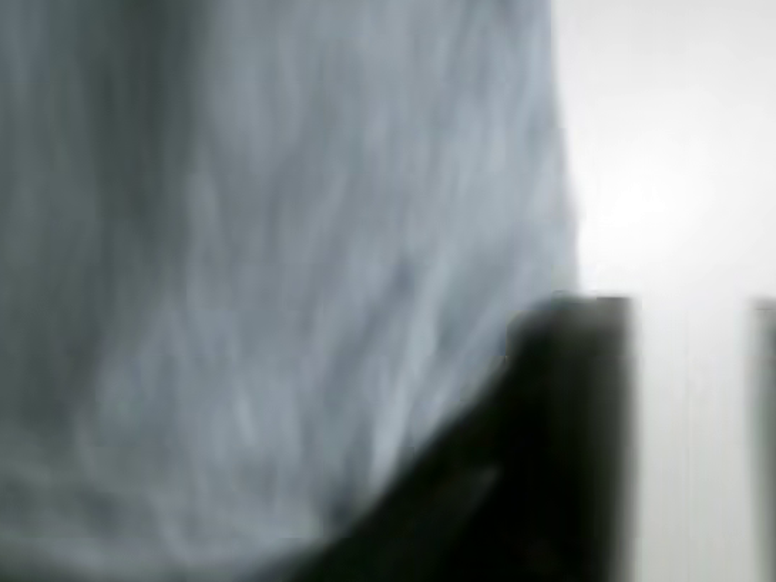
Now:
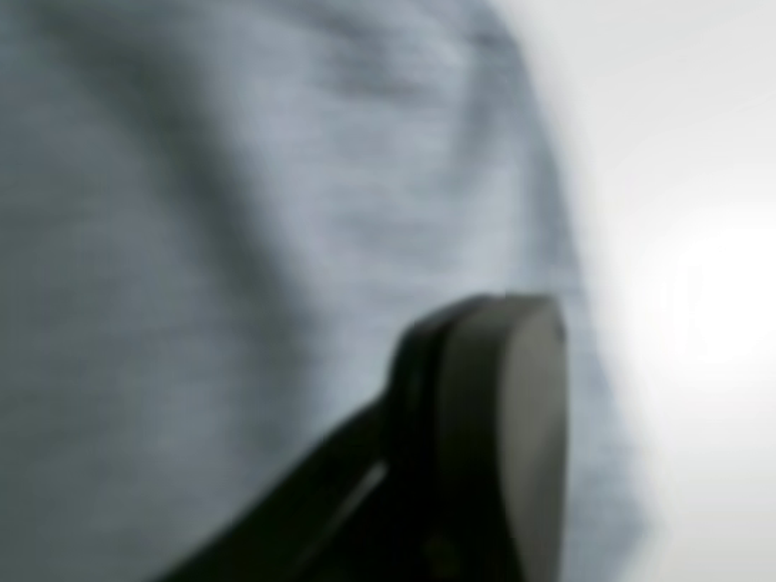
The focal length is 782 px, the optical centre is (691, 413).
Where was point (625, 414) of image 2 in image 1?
[572, 157]
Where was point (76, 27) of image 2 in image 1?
out of view
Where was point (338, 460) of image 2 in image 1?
on the gripper
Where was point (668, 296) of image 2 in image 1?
[627, 43]
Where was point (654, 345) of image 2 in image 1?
[608, 91]
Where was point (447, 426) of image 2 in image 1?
on the gripper
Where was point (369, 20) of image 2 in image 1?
out of view
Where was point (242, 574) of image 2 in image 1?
on the gripper
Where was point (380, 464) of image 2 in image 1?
on the gripper
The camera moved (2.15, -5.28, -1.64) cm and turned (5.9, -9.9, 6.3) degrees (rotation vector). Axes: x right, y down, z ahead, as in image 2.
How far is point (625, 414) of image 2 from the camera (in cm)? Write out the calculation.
Match in image 1: (572, 157)
Lens distortion: small
With the camera's turn undone = (572, 157) rotated by (-5.9, 9.9, -6.3) degrees = (687, 253)
Disparity in y = 253 - 414 = -161 px
Pixels from centre = 253 - 413 = -160 px
Depth = (focal length * move down - pixels from centre * move ahead) / disparity = (782 * (-5.28) - (-160) * (-1.64)) / (-161) = (-4128.96 - 262.4) / (-161) = -4391.36 / (-161) = 27.3 cm
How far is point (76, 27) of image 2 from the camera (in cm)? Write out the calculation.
Match in image 1: out of view, so can't triangulate
Depth by eye ≈ 20.6 cm
